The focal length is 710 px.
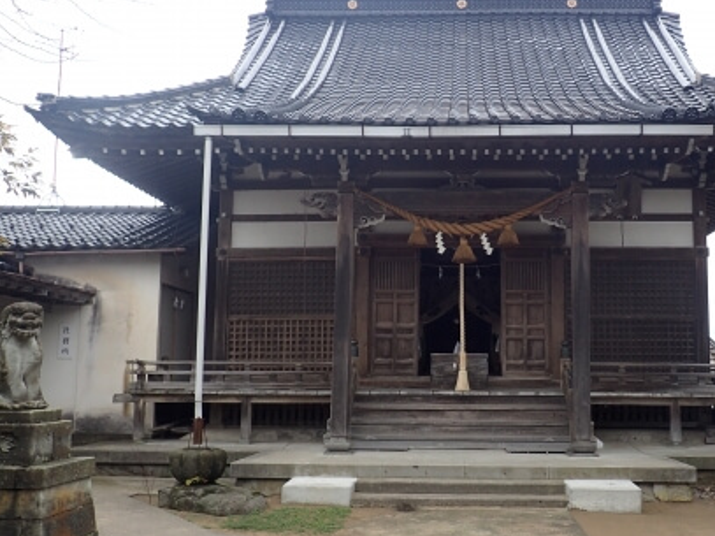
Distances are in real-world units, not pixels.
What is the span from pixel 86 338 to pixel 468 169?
23.5 ft

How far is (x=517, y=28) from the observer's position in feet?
52.3

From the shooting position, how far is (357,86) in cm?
1364

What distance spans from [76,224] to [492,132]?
9.51 metres

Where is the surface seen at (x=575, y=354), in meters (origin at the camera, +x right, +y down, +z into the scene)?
(2.96, 1.17, 9.36)

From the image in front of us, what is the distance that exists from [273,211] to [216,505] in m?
5.75

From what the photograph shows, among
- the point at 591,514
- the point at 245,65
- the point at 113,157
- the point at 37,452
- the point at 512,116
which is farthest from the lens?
the point at 245,65

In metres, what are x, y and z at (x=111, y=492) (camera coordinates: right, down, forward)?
(-2.85, 2.63, 8.57)

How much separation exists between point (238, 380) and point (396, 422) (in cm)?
280

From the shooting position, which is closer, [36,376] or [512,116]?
[36,376]

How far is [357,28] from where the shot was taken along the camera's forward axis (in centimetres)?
1644

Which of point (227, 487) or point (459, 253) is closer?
point (227, 487)

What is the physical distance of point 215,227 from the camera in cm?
1364

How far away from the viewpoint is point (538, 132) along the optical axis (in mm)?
8930

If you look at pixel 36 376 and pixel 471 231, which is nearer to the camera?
pixel 36 376

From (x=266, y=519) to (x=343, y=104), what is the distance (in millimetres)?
6819

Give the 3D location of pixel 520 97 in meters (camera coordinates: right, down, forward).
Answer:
(2.69, -2.80, 11.47)

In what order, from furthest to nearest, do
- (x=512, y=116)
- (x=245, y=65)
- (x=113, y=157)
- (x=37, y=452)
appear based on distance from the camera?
(x=245, y=65) → (x=113, y=157) → (x=512, y=116) → (x=37, y=452)

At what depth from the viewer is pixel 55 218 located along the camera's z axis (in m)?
15.9

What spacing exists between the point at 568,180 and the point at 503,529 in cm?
536

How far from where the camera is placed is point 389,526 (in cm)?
698

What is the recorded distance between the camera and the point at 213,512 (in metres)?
7.50

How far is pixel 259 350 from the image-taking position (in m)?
11.8
